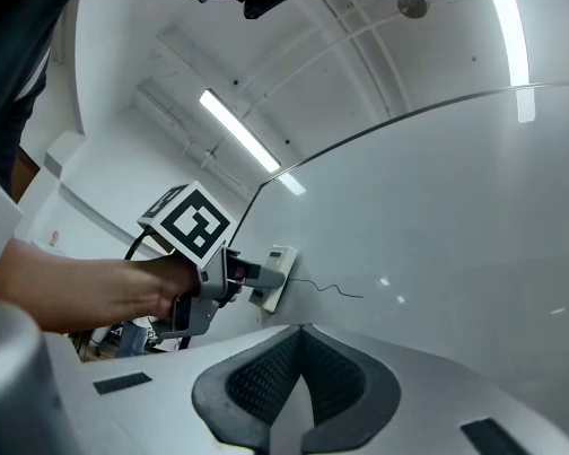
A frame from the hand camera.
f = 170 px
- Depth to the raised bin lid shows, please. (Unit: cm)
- The camera can't see the raised bin lid shows from here.
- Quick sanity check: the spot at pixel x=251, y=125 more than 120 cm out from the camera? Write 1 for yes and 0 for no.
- 1
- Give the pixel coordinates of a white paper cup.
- The camera can't see the white paper cup from here.
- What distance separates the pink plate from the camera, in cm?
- I can't spot any pink plate.
